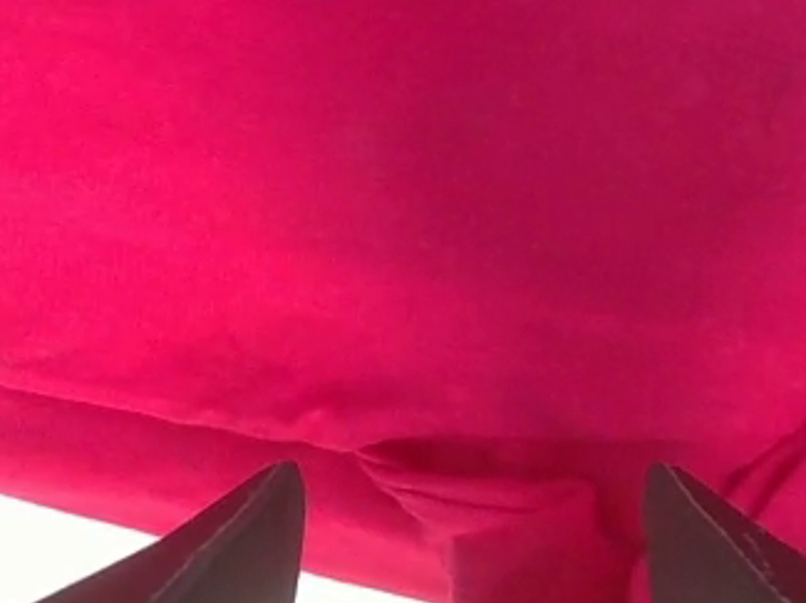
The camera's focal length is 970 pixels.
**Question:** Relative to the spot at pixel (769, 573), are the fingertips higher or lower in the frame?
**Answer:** higher

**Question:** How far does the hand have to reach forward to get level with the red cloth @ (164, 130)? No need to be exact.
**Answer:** 8cm

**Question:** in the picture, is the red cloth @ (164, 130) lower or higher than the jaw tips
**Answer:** higher

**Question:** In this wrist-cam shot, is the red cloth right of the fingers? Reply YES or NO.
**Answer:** NO

